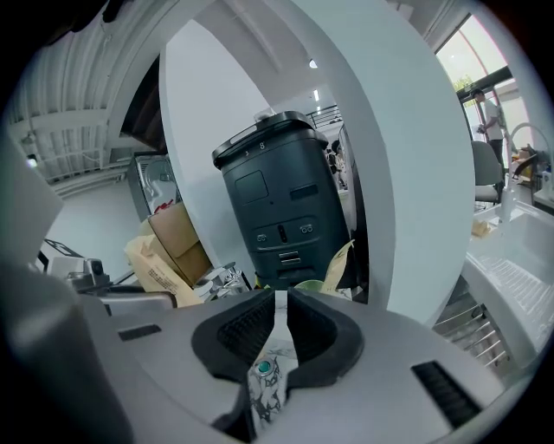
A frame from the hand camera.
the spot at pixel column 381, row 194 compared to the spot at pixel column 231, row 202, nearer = spot at pixel column 381, row 194
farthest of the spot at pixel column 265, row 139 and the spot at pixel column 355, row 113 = spot at pixel column 265, row 139
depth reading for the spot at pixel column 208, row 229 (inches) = 27.6
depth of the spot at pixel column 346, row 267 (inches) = 23.5
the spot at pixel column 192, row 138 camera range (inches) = 25.7
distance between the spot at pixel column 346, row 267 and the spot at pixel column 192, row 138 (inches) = 46.1
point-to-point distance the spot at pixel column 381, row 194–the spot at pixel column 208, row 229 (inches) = 30.9
